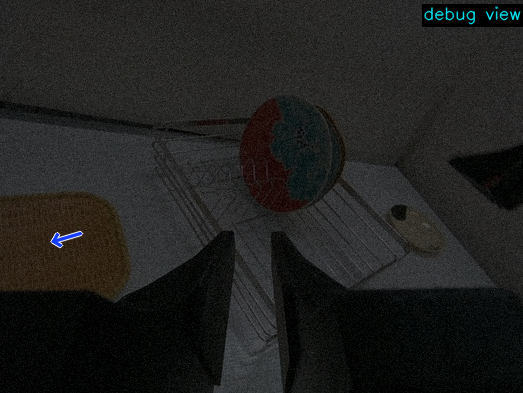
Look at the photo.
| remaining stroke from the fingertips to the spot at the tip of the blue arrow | 6 inches |
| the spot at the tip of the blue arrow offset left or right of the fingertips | 11 inches to the left |
